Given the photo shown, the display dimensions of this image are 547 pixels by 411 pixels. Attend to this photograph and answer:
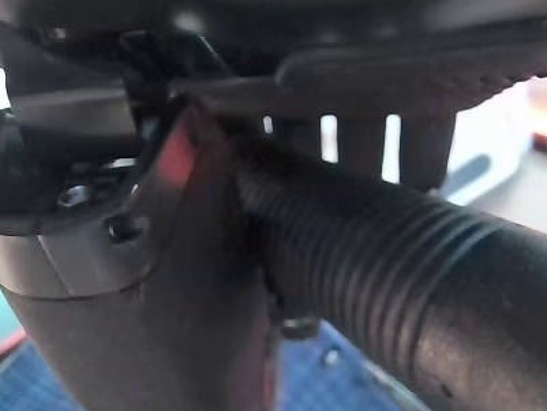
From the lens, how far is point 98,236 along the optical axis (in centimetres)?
6.8

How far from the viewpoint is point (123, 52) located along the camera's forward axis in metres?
0.066

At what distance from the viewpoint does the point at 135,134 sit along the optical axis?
0.231ft

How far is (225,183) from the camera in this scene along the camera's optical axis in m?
0.083

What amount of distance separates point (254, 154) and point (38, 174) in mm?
46

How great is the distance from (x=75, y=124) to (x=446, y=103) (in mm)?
64

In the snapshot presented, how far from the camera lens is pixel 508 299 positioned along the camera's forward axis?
0.199 ft

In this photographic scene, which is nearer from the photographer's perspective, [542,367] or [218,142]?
[542,367]

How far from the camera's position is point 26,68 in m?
0.067

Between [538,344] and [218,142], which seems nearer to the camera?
[538,344]

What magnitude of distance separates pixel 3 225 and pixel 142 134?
26mm

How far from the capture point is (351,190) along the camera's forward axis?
8.8 cm

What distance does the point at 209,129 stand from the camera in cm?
7.7

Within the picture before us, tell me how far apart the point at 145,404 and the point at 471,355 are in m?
0.069

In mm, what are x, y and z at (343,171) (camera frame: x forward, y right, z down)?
(96, 16, -8)

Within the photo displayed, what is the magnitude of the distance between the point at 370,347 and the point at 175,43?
6.1 cm

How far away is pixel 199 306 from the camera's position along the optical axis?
8.2 cm

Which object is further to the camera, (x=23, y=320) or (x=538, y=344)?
(x=23, y=320)

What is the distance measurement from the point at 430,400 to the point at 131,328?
57 mm

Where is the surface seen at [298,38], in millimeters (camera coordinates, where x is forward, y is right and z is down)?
(60, 4, -23)

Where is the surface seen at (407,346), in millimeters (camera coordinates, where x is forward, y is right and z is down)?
(69, 24, 25)
